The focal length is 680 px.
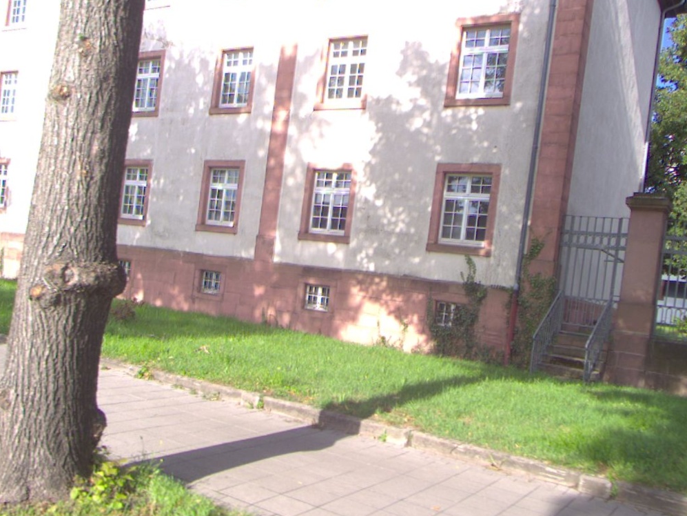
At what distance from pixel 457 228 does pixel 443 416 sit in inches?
407

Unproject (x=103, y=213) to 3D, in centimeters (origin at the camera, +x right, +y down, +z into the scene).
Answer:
(-130, -23, 372)

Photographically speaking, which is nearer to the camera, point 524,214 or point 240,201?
point 524,214

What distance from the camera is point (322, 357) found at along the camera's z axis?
35.6 feet

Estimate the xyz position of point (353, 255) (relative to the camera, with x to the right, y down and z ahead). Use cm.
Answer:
(24, -5, 1720)

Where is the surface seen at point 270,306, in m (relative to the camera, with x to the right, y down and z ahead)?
(-1.98, 1.28, 18.40)

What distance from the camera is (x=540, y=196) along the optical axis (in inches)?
584

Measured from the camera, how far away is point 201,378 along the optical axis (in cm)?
789

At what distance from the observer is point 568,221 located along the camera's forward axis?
15.3 metres

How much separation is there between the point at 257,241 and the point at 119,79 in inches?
599

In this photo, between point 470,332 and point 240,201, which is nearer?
point 470,332

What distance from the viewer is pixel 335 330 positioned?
1724 cm

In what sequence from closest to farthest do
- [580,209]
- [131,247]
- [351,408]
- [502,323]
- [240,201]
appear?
1. [351,408]
2. [502,323]
3. [580,209]
4. [240,201]
5. [131,247]

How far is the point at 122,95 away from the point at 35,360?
55.9 inches

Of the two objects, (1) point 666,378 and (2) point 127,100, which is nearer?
(2) point 127,100

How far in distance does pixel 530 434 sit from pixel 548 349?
7988mm

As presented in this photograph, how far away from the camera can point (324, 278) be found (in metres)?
17.5

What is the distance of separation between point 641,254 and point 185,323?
30.2 feet

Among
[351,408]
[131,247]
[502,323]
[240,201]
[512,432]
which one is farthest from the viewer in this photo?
[131,247]

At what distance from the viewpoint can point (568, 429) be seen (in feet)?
23.3

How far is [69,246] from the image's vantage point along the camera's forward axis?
358 cm

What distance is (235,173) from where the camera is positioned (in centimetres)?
1971

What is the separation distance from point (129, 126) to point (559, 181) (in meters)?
12.3
